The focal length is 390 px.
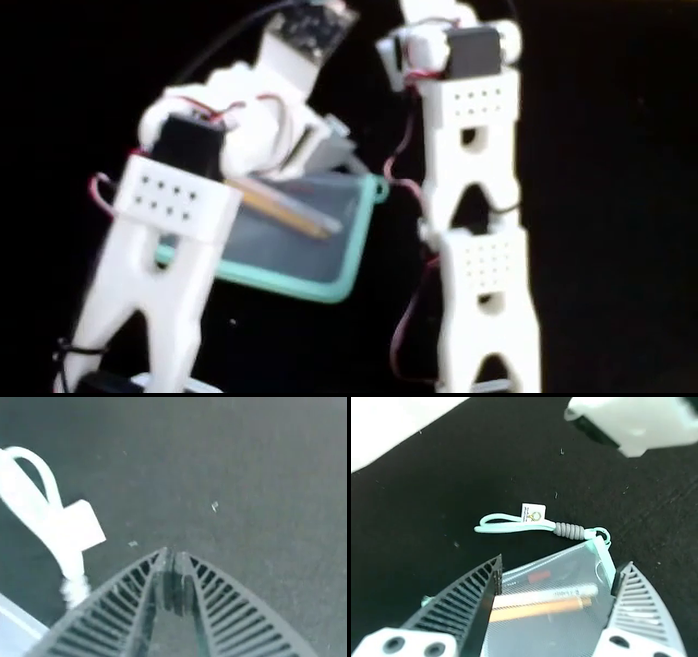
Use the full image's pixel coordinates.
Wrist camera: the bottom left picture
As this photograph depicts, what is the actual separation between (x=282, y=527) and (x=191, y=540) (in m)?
0.072

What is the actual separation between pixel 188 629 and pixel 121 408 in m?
0.170

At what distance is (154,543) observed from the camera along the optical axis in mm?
279

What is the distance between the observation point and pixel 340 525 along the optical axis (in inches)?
11.74

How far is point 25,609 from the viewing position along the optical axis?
0.264 m

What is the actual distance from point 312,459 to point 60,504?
19.7 centimetres

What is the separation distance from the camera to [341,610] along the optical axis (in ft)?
0.941

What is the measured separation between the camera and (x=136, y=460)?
0.287m

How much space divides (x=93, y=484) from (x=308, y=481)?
16.7cm

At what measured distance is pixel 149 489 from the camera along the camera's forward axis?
11.22 inches

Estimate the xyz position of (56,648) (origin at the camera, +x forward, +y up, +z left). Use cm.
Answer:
(9.9, -2.9, 2.8)

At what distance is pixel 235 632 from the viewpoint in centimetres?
10.0

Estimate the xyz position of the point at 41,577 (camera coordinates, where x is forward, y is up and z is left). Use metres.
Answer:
(0.268, -0.033, 0.087)

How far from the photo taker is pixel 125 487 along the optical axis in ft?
0.929

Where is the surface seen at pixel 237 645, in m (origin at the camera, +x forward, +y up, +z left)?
(0.096, -0.029, -0.016)

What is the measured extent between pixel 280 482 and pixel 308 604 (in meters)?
0.095

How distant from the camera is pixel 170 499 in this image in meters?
0.286

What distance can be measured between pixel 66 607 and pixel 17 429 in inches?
5.09
